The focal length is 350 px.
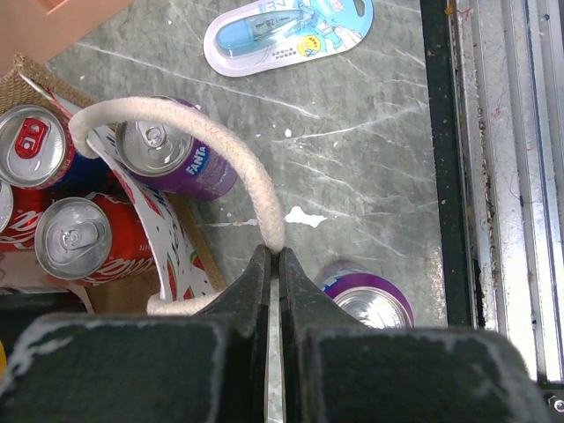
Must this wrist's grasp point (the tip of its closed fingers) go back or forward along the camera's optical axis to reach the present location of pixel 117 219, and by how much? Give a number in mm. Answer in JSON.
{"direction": "forward", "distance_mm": 76}

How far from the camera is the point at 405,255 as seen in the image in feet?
1.026

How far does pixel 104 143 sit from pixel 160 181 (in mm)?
41

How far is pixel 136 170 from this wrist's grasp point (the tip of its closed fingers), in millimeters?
129

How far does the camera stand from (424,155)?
31.8 centimetres

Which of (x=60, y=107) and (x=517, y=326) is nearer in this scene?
(x=60, y=107)

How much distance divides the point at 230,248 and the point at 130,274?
0.321ft

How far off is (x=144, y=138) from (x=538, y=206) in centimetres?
33.0

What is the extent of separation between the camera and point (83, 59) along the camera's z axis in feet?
1.178

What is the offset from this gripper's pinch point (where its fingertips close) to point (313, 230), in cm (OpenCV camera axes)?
(2.9, -0.3, 17.3)

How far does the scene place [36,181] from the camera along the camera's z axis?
0.684ft

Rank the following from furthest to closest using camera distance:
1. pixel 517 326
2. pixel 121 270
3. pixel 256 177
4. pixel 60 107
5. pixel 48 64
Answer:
pixel 48 64, pixel 517 326, pixel 121 270, pixel 60 107, pixel 256 177

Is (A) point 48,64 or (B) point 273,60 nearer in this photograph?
(B) point 273,60

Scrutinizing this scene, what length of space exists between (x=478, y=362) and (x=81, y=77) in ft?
1.402

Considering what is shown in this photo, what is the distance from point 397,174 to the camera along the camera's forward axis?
12.55 inches

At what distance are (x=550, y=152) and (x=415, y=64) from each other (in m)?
0.145

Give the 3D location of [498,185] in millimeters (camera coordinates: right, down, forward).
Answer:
(197, -26, 310)

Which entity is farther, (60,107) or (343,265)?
(343,265)

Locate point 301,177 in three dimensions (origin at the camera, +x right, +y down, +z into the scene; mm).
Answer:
(19, -34, 327)

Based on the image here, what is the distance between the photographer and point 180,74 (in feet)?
1.139

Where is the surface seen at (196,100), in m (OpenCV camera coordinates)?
(-0.085, -0.114, 0.343)

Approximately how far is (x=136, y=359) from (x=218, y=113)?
33.1 centimetres

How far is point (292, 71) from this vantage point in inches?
13.21

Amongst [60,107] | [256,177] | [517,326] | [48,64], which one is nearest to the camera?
[256,177]

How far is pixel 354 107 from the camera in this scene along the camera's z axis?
0.327 metres

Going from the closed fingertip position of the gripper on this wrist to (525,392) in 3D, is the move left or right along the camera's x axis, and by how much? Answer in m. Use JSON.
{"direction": "right", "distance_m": 0.021}

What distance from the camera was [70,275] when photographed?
0.220 meters
